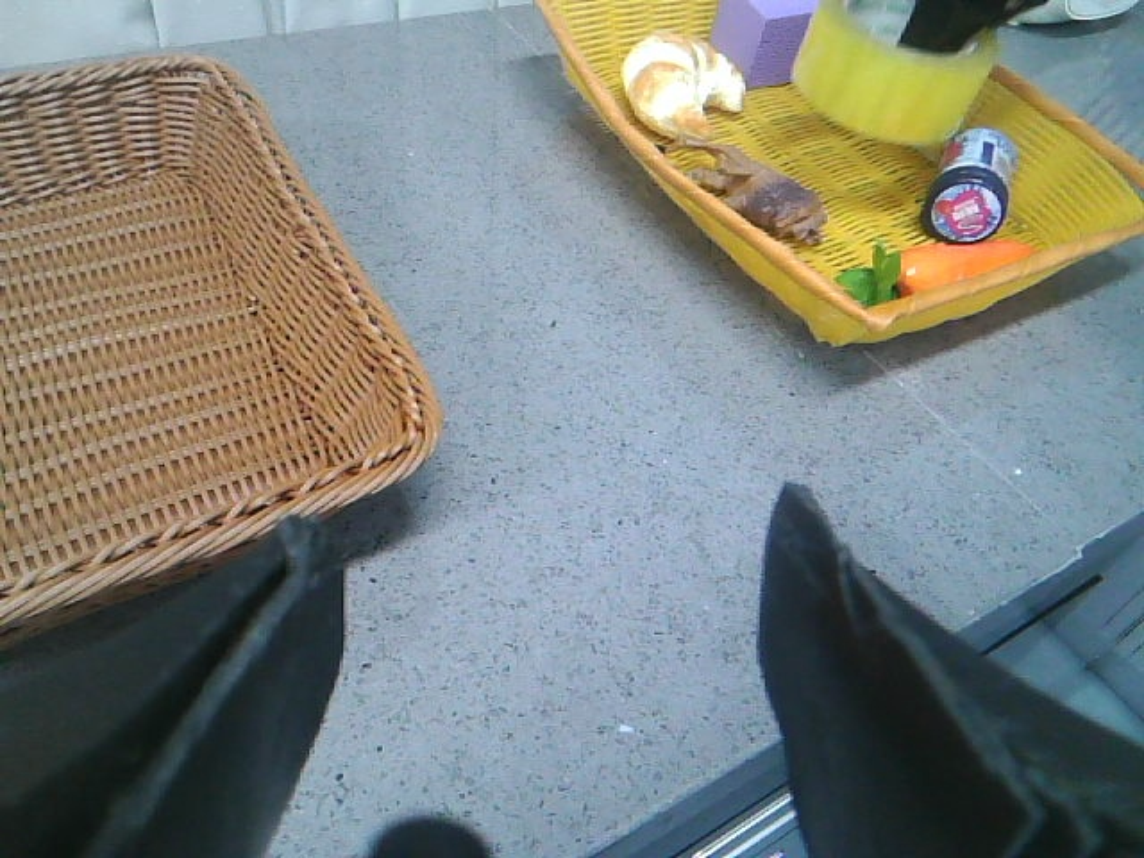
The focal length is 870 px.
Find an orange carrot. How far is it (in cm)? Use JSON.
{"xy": [932, 267], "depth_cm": 48.6}
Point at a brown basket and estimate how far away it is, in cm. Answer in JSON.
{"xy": [211, 379], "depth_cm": 41.2}
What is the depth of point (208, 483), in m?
0.370
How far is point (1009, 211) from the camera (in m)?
0.606
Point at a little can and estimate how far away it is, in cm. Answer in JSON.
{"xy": [967, 201], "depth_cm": 54.6}
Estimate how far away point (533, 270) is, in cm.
52.1
